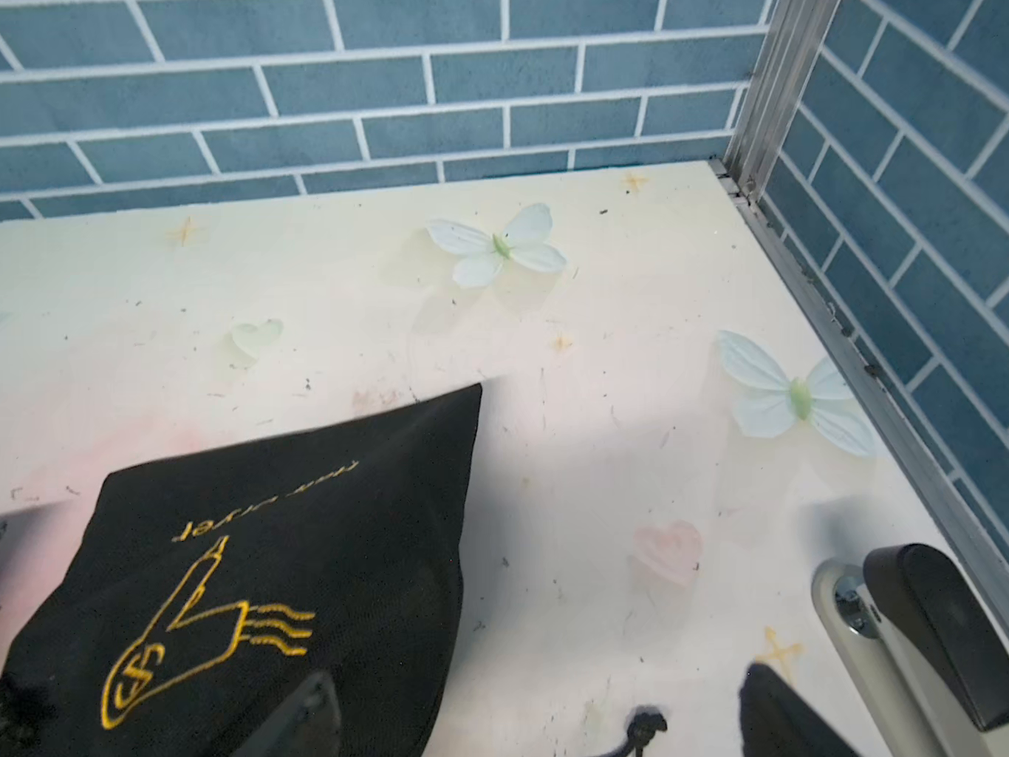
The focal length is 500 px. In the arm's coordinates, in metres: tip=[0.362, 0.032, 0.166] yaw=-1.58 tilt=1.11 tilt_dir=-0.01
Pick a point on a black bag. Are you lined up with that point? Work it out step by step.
Black bag: pixel (265, 561)
Spot straight below the gripper: (524, 755)
Gap right in the image ~ -0.097 m
Gap up in the image ~ 0.050 m
Image right, in the arm's axes = (cos(yaw), sin(yaw)) = (cos(-1.58), sin(-1.58)) = (-0.009, -1.000)
Image up, in the arm's axes = (-sin(yaw), cos(yaw)) = (1.000, -0.009)
Move = gap right * image right + gap up * image up = -0.097 * (-0.009, -1.000) + 0.050 * (1.000, -0.009) = (0.051, 0.097) m
Goal = tip + move = (0.362, 0.032) + (0.051, 0.097) = (0.413, 0.129) m
Length of the move = sqrt(0.051**2 + 0.097**2) = 0.110 m
Lined up (within 0.02 m)? 0.110 >= 0.02, so no
